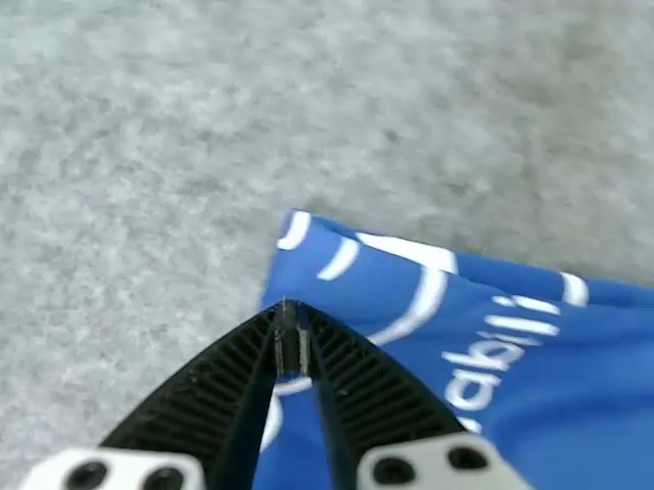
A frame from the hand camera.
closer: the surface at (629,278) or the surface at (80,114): The surface at (80,114).
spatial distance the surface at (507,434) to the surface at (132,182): 0.136 metres.
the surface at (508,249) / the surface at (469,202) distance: 0.020 metres.
